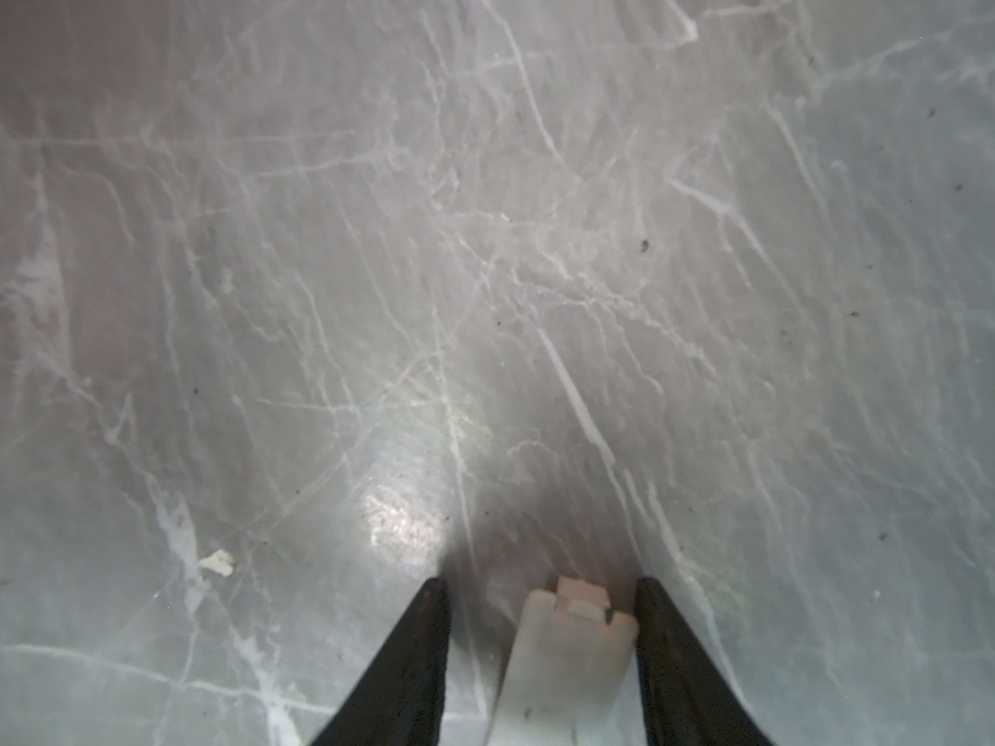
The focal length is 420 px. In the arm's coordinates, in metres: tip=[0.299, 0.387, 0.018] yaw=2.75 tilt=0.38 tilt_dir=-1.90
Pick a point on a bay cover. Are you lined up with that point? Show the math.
Bay cover: at (568, 666)
Going straight down, the gripper lands at: (545, 600)
Error right in the picture ≈ 0.005 m
Error up in the picture ≈ -0.014 m
Picture right, in the arm's axes = (cos(yaw), sin(yaw)) = (cos(2.75), sin(2.75)) = (-0.924, 0.382)
Picture up, in the arm's axes = (-sin(yaw), cos(yaw)) = (-0.382, -0.924)
Move = error right × picture right + error up × picture up = 0.005 × (-0.924, 0.382) + (-0.014) × (-0.382, -0.924) = (0.001, 0.015) m
Goal = tip + move = (0.299, 0.387) + (0.001, 0.015) = (0.300, 0.402) m
Distance to move = √(0.001² + 0.015²) = 0.015 m
Lined up (within 0.02 m)? 0.015 < 0.02, so yes
